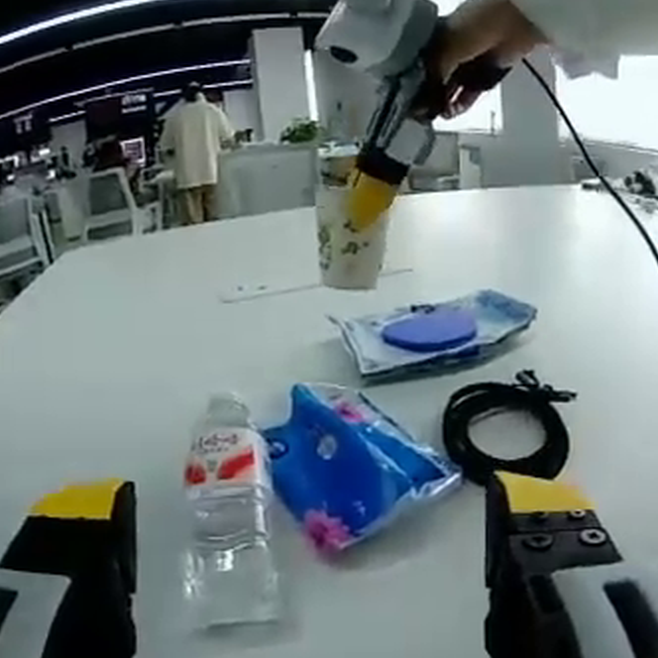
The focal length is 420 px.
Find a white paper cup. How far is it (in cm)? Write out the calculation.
Position in the image: (351, 254)
Edge pixels: (318, 236), (385, 236)
Size in the image = 385 - 318 = 67 px
True size ≈ 5.5 cm
Distance = focal length × true size / size in the image = 420 × 5.5 / 67 = 34.5 cm
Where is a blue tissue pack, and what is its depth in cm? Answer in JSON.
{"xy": [502, 318], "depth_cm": 43.6}
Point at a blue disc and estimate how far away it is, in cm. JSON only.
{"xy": [437, 331], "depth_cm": 42.8}
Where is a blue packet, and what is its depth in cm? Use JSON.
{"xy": [347, 470], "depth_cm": 26.0}
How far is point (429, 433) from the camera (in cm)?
30.8
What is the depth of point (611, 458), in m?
0.24
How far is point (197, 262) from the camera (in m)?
0.80
